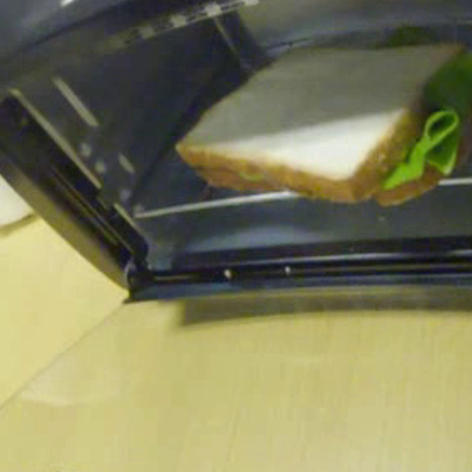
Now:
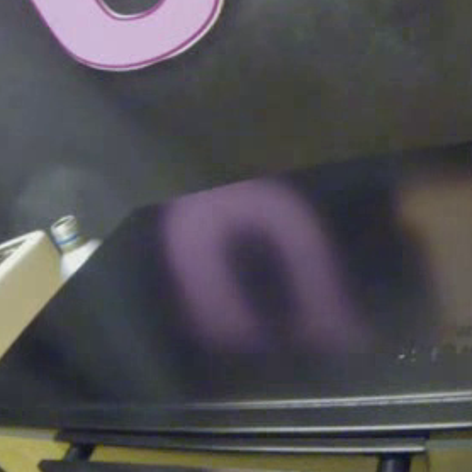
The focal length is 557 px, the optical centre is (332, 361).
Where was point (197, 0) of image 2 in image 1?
out of view
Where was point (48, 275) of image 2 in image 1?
hidden
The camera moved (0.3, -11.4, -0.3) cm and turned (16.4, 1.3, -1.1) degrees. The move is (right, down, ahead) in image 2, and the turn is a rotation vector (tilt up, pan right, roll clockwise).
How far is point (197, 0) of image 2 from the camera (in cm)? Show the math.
In image 1: out of view, so can't triangulate
Depth by eye ≈ 46.4 cm
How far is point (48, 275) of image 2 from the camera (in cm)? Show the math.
In image 1: hidden, so can't triangulate
Depth by eye ≈ 54.2 cm
